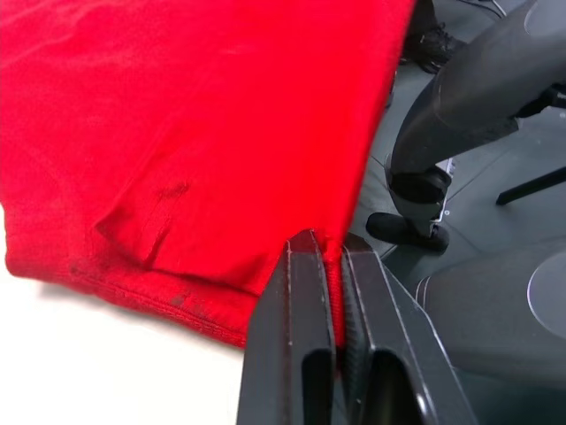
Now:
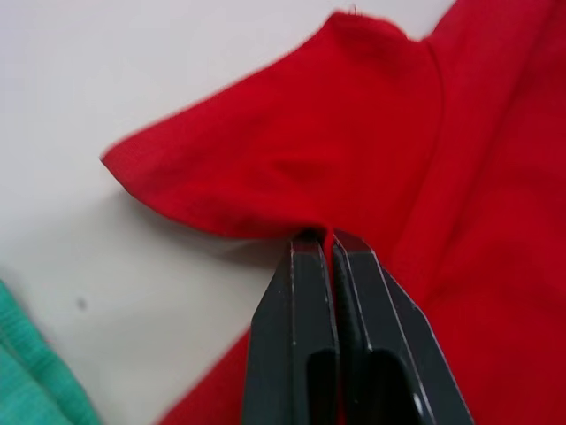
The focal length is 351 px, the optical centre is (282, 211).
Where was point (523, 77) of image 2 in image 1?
out of view
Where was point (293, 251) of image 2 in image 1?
on the gripper
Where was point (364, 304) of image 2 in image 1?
on the gripper
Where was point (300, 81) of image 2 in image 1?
out of view
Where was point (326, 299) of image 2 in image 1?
on the gripper
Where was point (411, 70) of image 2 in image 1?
out of view
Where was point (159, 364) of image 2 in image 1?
out of view
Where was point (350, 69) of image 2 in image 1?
out of view
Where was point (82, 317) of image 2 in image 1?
out of view
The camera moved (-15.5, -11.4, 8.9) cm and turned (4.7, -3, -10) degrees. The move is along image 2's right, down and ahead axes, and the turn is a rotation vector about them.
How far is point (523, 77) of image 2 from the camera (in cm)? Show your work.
Same point in image 1: out of view, so can't triangulate
Depth by eye ≈ 14.2 cm
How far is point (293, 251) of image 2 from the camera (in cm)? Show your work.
Same point in image 1: it moves with the camera, so can't triangulate
Depth by eye ≈ 7.4 cm
